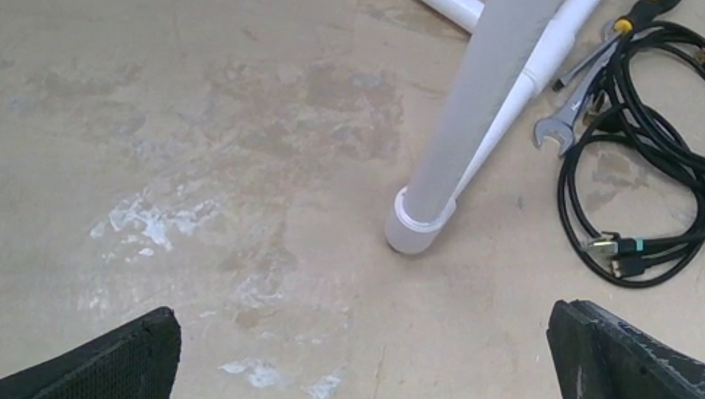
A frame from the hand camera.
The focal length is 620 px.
What's the distance from my viewpoint to pixel (244, 238)?
A. 40.6 centimetres B. 67.3 centimetres C. 24.5 centimetres D. 111.5 centimetres
Answer:
A. 40.6 centimetres
pixel (403, 215) or pixel (401, 58) nearer to camera
A. pixel (401, 58) B. pixel (403, 215)
Answer:
B. pixel (403, 215)
how far behind pixel (521, 366), depth-wise, is pixel (86, 10)?
A. 35.7 centimetres B. 7.5 centimetres C. 16.4 centimetres D. 77.8 centimetres
Answer:
B. 7.5 centimetres
distance from camera to pixel (351, 350)?
A. 38.4 centimetres B. 23.2 centimetres C. 14.0 centimetres
Answer:
A. 38.4 centimetres
Depth estimate for pixel (306, 346), please.
A. 26.1 centimetres B. 38.1 centimetres C. 55.6 centimetres D. 81.1 centimetres
Answer:
B. 38.1 centimetres
